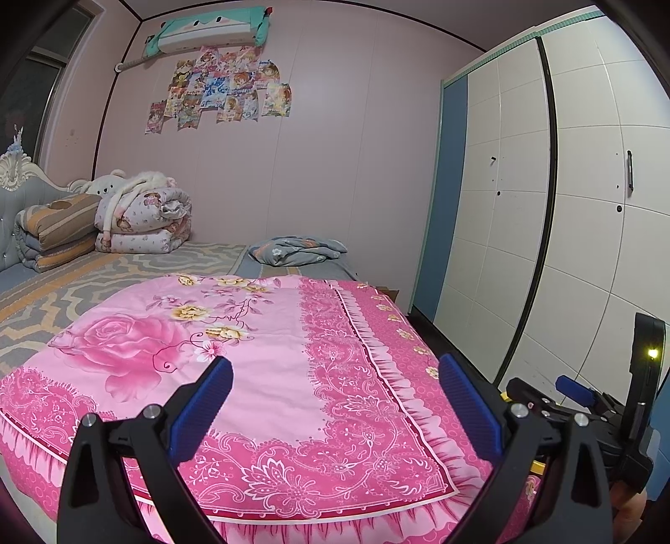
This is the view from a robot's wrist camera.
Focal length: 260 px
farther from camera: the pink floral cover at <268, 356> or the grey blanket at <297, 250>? The grey blanket.
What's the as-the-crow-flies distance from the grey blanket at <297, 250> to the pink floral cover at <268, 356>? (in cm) ~97.1 cm.
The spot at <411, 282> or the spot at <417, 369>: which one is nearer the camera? The spot at <417, 369>.
